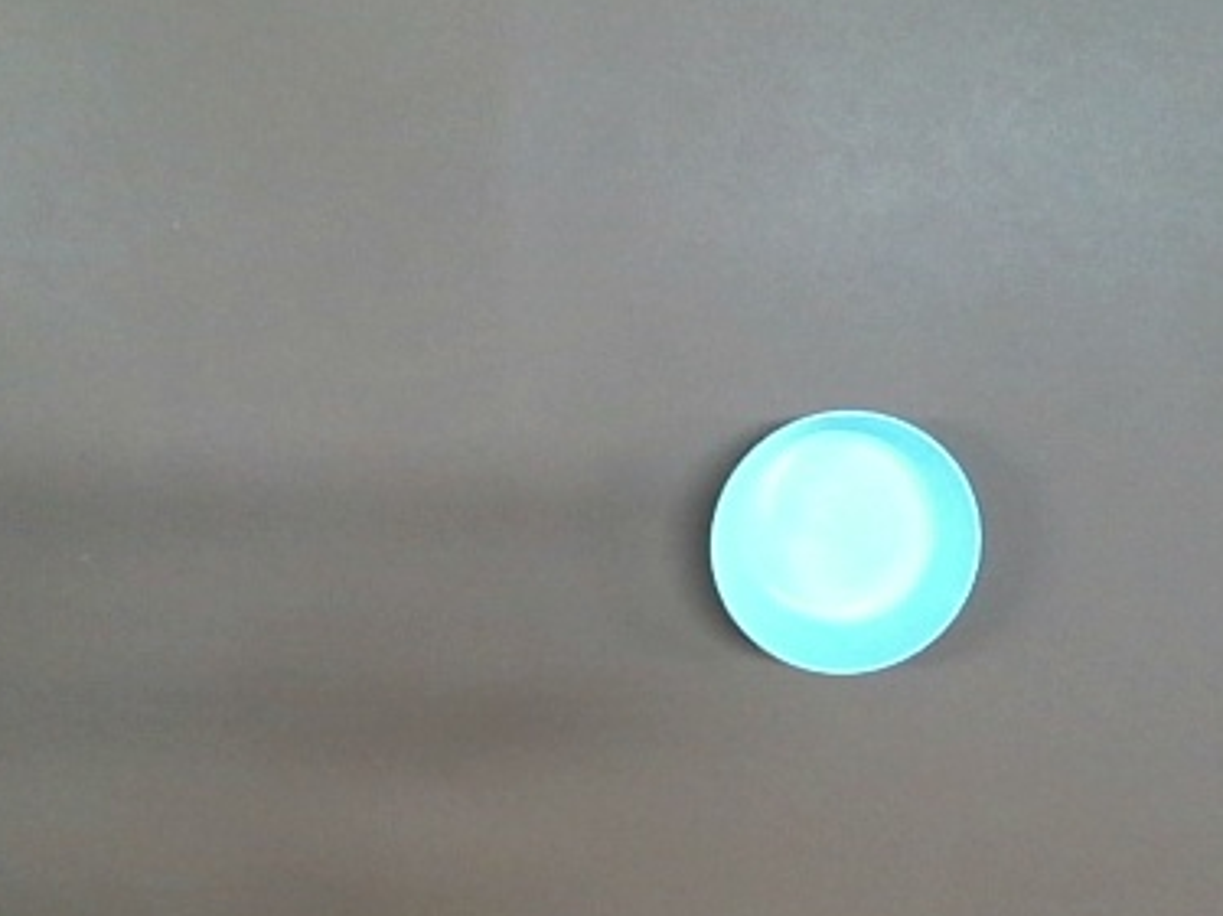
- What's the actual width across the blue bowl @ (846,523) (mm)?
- Best guess: 121 millimeters.
